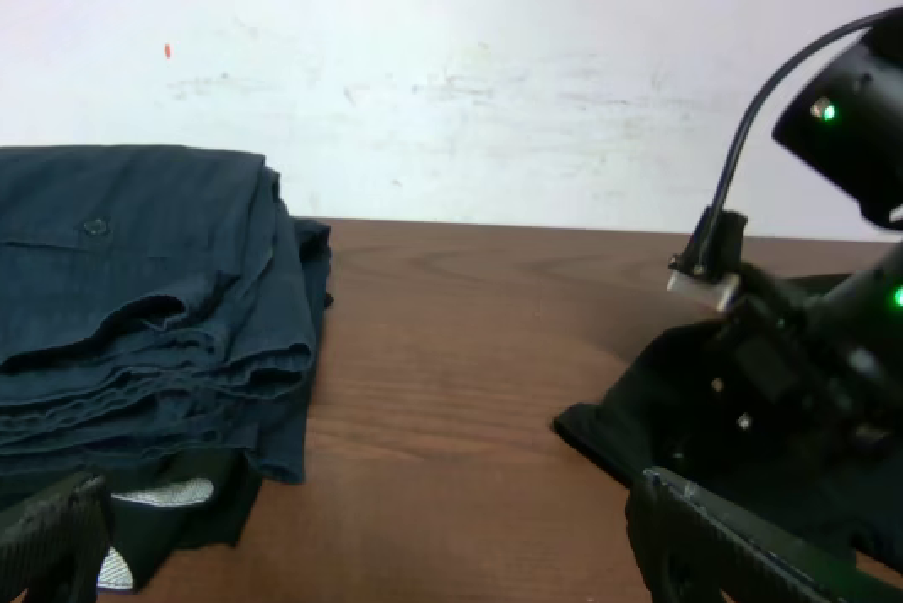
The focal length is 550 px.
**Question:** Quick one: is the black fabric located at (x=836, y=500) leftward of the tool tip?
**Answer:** Nope.

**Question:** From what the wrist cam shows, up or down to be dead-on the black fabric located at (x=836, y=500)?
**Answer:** Down.

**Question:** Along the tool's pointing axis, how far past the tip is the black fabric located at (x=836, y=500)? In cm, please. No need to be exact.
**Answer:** ~15 centimeters.

